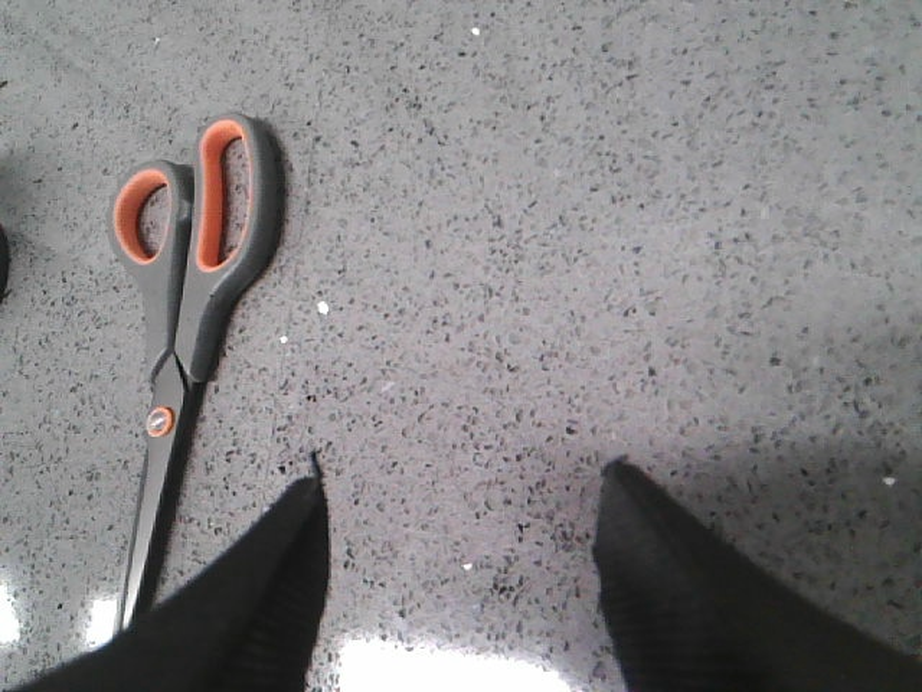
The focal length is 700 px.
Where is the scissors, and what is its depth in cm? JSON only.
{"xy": [190, 284], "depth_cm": 25.6}
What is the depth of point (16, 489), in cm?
27.6
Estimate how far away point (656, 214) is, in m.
0.205
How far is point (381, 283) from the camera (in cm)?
23.6
